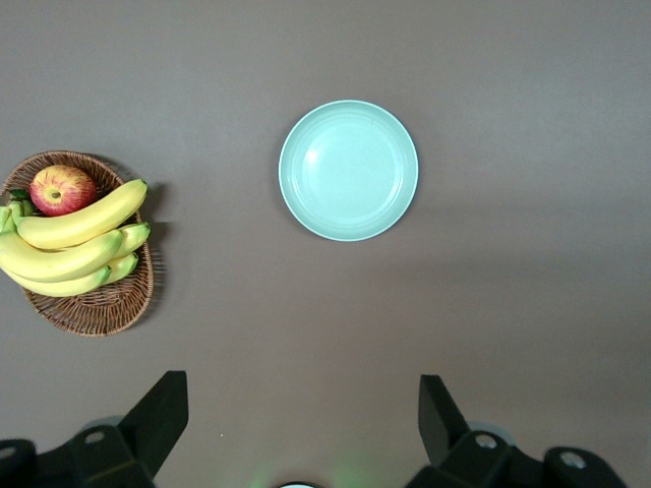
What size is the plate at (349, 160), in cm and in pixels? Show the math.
True size ≈ 19.8 cm
Opposite edges: (348, 100), (348, 240)
Apparent size = 240 − 100 = 140 px
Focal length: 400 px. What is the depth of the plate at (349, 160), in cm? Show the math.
Depth = focal length × true size ÷ apparent size = 400 × 19.8 ÷ 140 = 56.6 cm
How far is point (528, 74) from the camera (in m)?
0.561
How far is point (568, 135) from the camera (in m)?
0.579
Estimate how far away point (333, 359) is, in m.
0.650
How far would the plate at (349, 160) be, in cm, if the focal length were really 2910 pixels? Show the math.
Depth = focal length × true size ÷ apparent size = 2910 × 19.8 ÷ 140 = 411.6 cm
